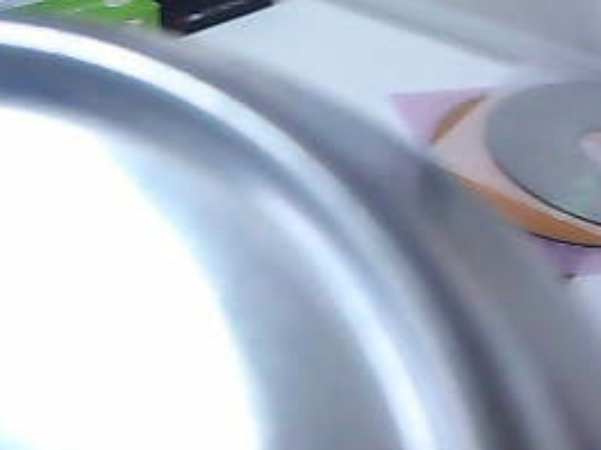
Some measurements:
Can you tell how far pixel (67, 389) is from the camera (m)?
The depth of pixel (67, 389) is 0.192 meters.

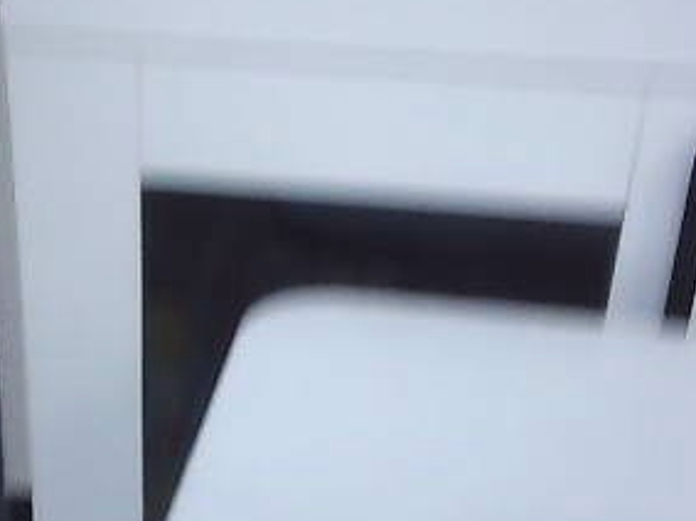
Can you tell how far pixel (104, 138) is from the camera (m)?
The depth of pixel (104, 138) is 0.594 meters.

